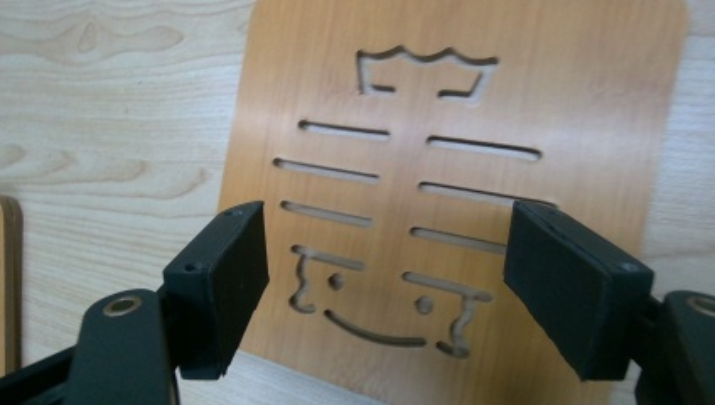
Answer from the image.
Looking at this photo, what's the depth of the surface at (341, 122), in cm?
Roughly 13.3 cm.
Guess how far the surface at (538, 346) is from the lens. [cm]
Roughly 11.0 cm.
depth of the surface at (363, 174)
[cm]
Roughly 13.0 cm.
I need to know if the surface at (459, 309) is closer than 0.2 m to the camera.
Yes.
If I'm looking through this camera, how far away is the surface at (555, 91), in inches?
Roughly 4.4 in.
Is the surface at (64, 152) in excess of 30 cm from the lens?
No.
